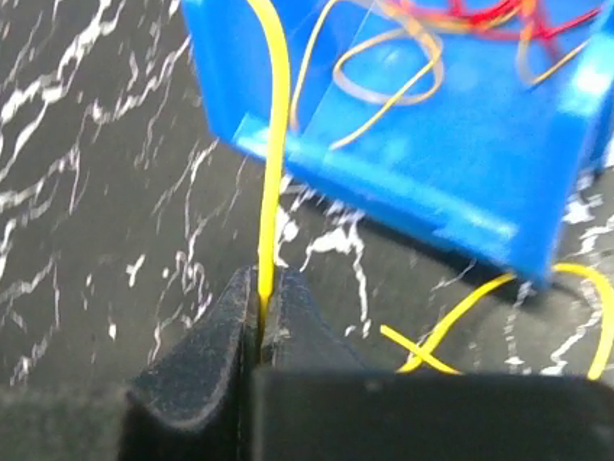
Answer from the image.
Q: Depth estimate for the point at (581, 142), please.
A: Its depth is about 6.7 inches.
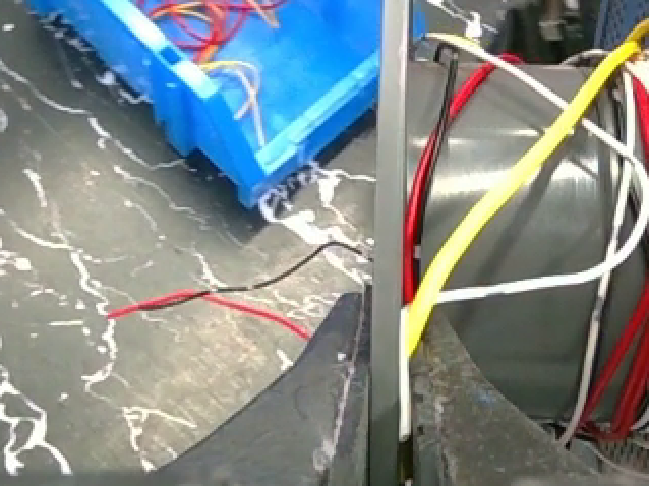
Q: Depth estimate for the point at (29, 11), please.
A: Its depth is about 23.1 inches.
